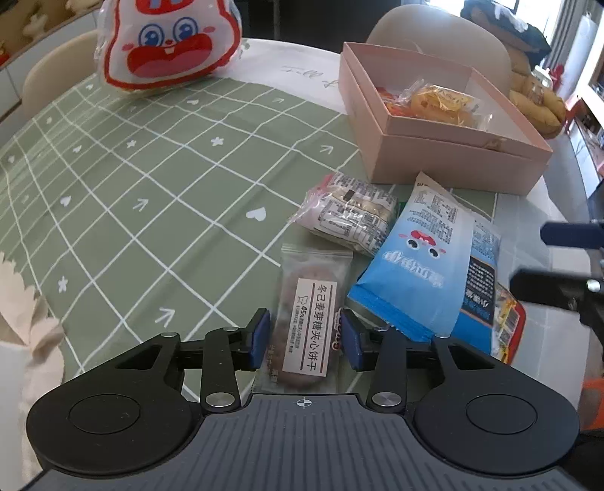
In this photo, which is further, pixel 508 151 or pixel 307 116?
pixel 307 116

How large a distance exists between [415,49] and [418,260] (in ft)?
2.23

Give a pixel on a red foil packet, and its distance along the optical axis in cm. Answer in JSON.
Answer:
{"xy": [507, 324], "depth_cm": 16.3}

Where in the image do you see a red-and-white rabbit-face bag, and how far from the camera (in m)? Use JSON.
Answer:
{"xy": [165, 41], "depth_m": 0.268}

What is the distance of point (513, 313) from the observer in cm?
16.9

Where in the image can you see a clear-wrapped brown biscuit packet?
(307,319)

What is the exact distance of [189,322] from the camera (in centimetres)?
16.6

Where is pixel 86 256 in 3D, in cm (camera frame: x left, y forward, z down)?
(18.4, 18.8, 0.5)

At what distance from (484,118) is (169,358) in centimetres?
32.8

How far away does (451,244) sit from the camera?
0.16 metres

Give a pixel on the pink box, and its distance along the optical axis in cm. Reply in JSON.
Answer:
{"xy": [449, 150], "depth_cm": 20.1}

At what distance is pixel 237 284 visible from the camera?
18.2 centimetres

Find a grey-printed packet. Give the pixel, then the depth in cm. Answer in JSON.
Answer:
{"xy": [348, 211], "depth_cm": 19.1}

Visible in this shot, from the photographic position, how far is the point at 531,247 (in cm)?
20.6

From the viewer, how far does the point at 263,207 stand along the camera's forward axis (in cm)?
21.6

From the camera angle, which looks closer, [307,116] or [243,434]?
[243,434]

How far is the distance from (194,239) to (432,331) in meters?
0.17

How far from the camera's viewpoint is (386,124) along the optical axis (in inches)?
7.31

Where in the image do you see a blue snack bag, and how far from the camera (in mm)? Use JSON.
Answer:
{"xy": [426, 264], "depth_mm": 148}

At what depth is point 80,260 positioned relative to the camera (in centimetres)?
18.5

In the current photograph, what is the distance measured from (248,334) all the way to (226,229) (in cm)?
11.6

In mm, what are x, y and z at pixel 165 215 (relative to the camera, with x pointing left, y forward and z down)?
(113, 211, -28)
